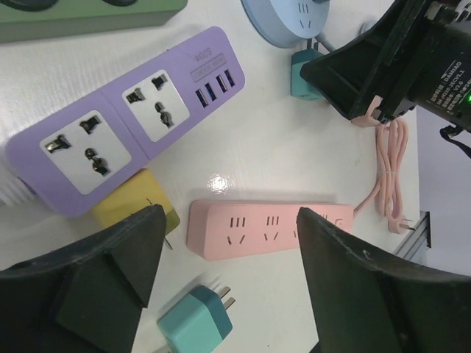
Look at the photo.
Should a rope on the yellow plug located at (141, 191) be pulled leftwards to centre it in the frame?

no

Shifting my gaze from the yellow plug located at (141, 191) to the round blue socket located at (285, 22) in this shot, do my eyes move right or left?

right

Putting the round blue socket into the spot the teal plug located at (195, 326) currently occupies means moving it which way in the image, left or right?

left

